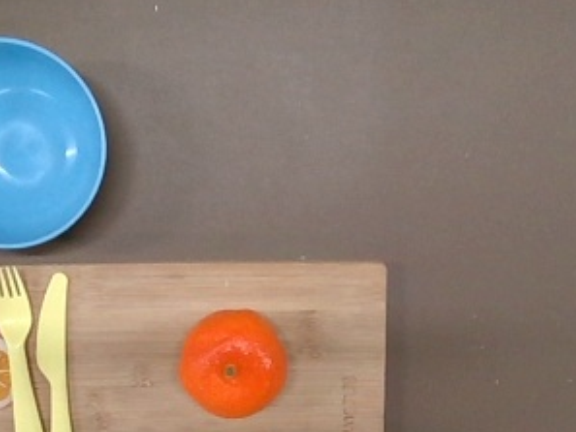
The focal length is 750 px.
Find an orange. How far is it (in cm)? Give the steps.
Location: (235, 361)
Opposite edges: (234, 310), (234, 417)
Span in the image = 417 - 310 = 107 px
Real span ≈ 7.2 cm
Depth = focal length · real span / span in the image = 750 · 7.2 / 107 = 50.5 cm
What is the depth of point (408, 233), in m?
0.55
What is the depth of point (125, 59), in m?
0.53
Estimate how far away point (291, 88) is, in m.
0.53
